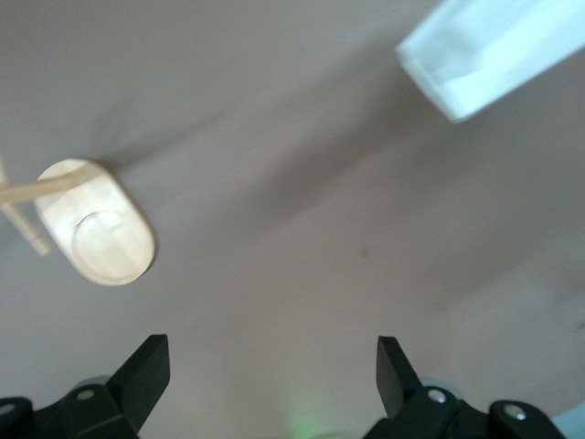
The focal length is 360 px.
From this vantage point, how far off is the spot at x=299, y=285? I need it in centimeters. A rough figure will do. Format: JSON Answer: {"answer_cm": 62}
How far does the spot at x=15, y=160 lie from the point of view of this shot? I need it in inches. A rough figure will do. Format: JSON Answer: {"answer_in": 22}
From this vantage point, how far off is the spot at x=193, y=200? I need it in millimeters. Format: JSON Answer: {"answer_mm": 578}
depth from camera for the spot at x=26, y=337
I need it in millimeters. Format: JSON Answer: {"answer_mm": 617}
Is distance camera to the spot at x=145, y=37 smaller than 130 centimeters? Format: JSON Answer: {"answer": true}
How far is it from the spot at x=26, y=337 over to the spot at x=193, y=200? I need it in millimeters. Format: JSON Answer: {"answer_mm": 388}
